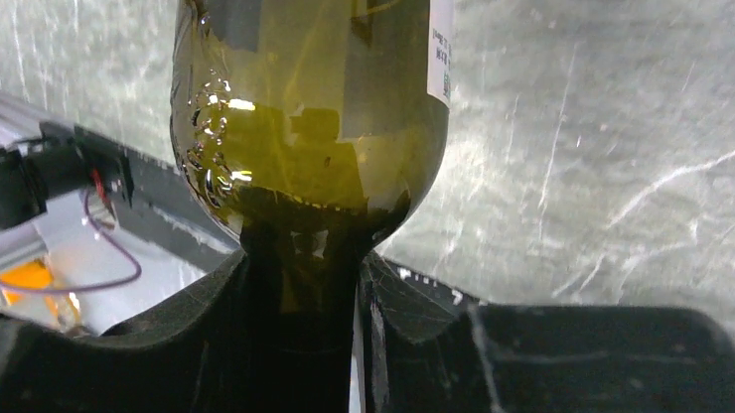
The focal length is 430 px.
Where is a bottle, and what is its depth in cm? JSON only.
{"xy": [312, 46], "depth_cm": 9.0}
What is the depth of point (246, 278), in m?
0.106
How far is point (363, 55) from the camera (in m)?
0.091
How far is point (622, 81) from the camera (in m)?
0.199
